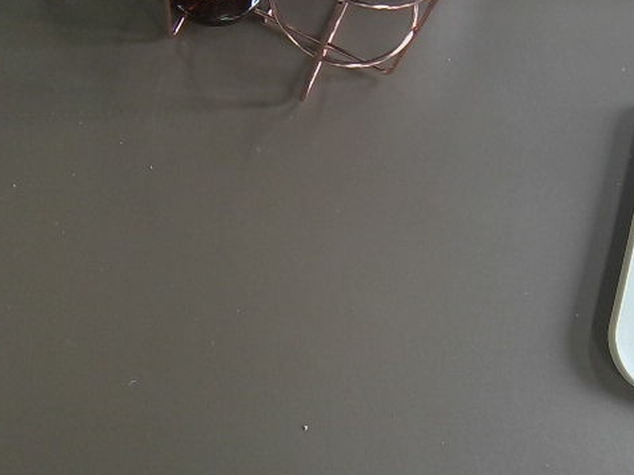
> Distance of the spot at (541, 353) from camera < 500 mm? Reply YES or NO.
YES
> Straight-line distance, the spot at (5, 111) to the spot at (296, 145) (millimeters)? No need to be exact.
167 mm
> Give me the depth of the spot at (397, 176). Answer in millimeters. No need to be exact.
398 mm
> distance from camera to the spot at (377, 13) (millimeters)? No need to be exact.
419 mm
> What's the z-distance of the spot at (116, 19) from the camera (millimeters)? No need to be exact.
383 mm
> distance camera the spot at (485, 297)
Answer in millimeters. No need to be exact.
392 mm
> how far away is the spot at (5, 111) from the camera in this shot
Answer in millimeters. No need to be exact.
360 mm
> Give the 3D distance separating the spot at (397, 176) and the spot at (541, 353). Answer in millimeters. No need to be exact.
147 mm
